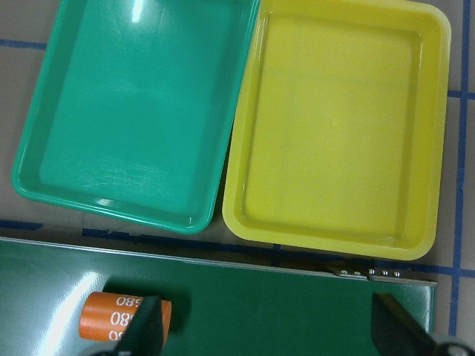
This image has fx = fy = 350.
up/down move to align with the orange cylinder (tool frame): 9.5 cm down.
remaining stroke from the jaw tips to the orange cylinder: 17.0 cm.
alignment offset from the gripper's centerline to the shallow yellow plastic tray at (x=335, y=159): 11.3 cm to the right / 5.0 cm up.
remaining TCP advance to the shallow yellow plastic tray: 29.7 cm.
